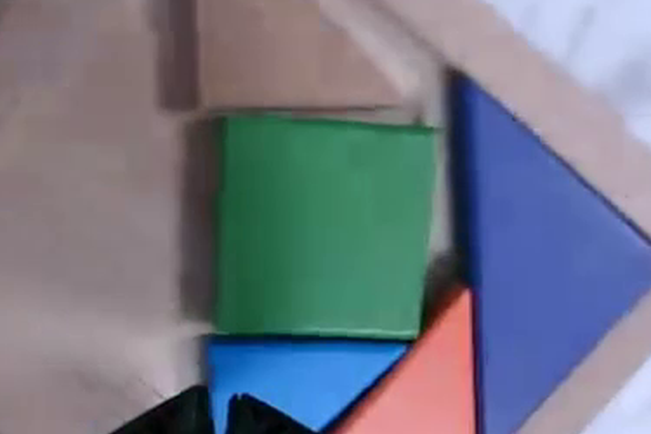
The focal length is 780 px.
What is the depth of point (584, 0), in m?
0.130
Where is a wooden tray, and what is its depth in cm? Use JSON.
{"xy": [28, 311], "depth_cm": 13.9}
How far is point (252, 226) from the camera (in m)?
0.129
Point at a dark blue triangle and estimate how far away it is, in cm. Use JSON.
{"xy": [540, 257], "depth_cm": 13.1}
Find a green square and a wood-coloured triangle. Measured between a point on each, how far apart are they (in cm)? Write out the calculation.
Green square: pixel (323, 221), depth ≈ 12.8 cm
Wood-coloured triangle: pixel (269, 33), depth ≈ 12.8 cm
Gap in the image plane ≈ 3.2 cm
Depth gap = 12.8 − 12.8 = 0.0 cm
Straight-line distance = √(gap in the image plane² + depth gap²) = √(3.2² + 0.0²) = 3.2 cm
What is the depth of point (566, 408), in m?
0.138
